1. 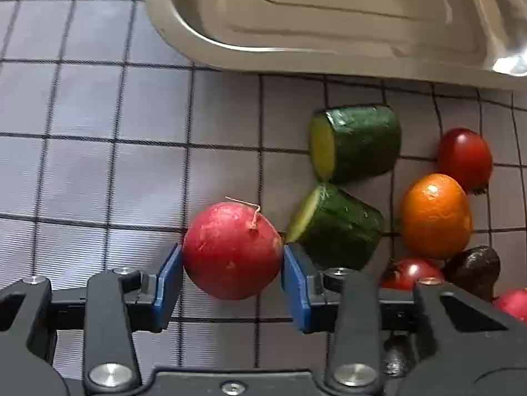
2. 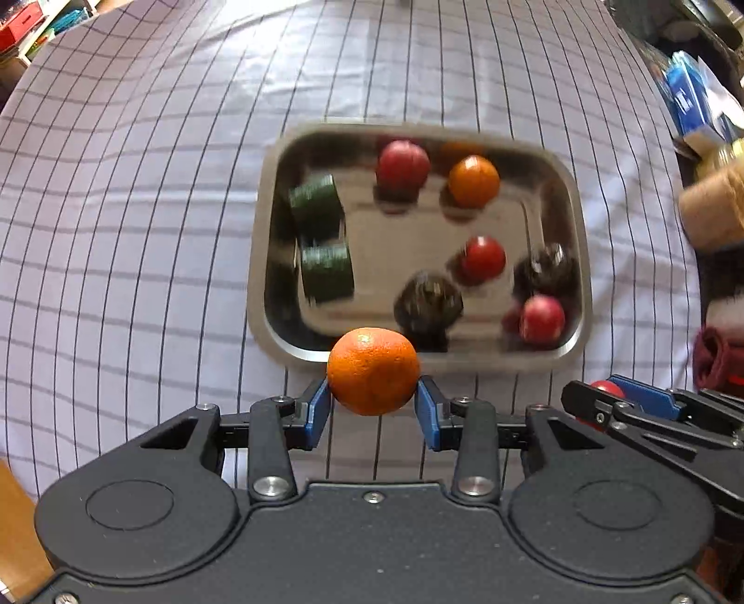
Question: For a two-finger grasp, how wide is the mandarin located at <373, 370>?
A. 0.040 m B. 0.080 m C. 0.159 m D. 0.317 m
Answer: A.

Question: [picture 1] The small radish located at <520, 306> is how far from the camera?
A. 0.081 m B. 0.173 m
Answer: B.

